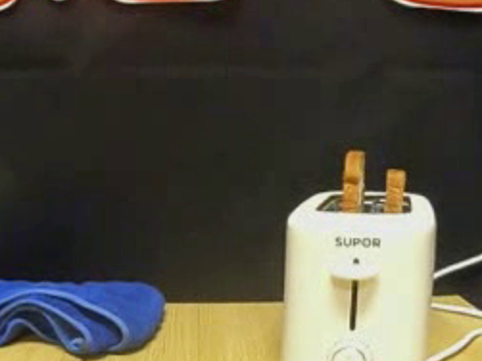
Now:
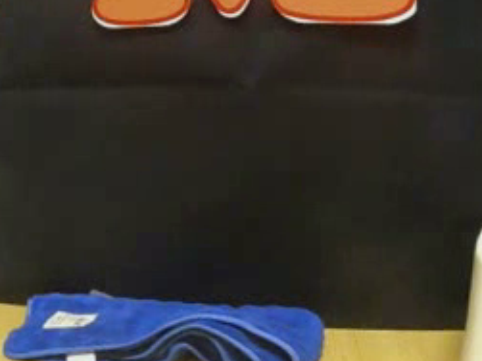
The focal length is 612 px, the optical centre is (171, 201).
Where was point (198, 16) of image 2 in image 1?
[28, 0]
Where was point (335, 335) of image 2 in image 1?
[175, 308]
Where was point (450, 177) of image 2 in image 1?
[279, 150]
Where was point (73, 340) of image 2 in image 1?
out of view
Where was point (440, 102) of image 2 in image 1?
[264, 76]
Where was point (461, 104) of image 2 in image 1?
[286, 78]
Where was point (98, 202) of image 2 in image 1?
out of view
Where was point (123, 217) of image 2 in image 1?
out of view
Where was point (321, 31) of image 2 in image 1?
[147, 11]
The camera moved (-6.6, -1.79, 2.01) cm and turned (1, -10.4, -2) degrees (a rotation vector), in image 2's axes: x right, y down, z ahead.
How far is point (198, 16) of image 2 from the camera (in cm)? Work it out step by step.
Same point in image 1: (28, 0)
Lens distortion: too large to triangulate
Depth ≈ 68.7 cm
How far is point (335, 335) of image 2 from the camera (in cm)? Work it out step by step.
Same point in image 1: (175, 308)
Lens distortion: too large to triangulate
Depth ≈ 71.7 cm
